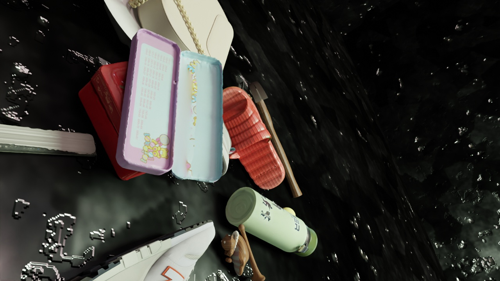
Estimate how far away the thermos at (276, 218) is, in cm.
73.1
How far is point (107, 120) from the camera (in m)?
0.50
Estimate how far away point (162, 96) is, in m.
0.50
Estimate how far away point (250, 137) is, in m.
0.74
